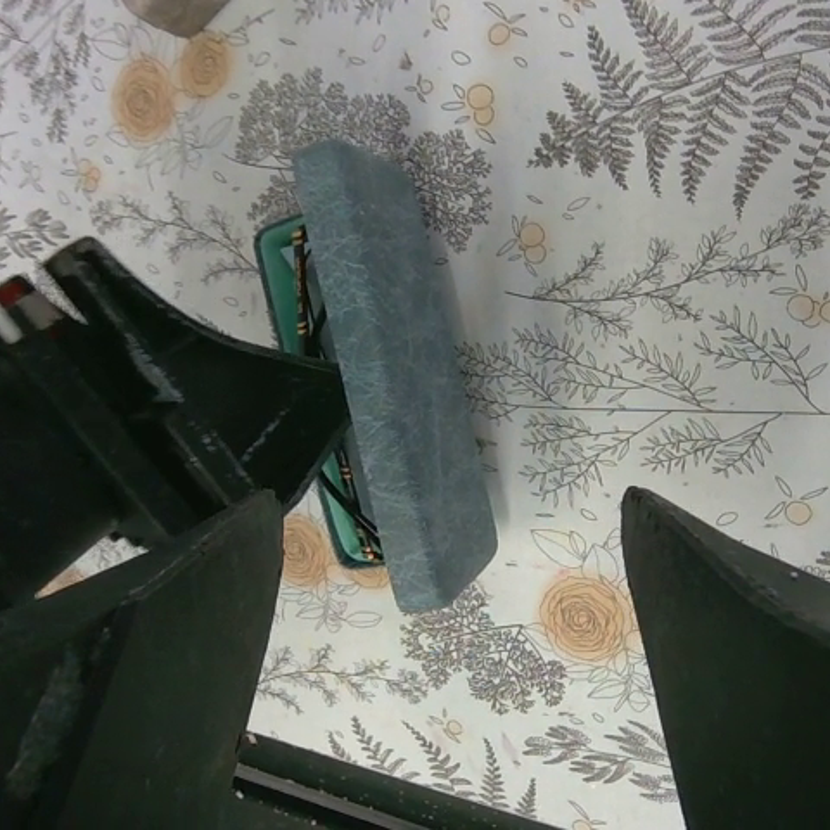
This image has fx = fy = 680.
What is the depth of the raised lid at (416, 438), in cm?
22.5
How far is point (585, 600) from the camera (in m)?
0.293
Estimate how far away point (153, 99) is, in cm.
33.2
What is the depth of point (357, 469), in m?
0.301
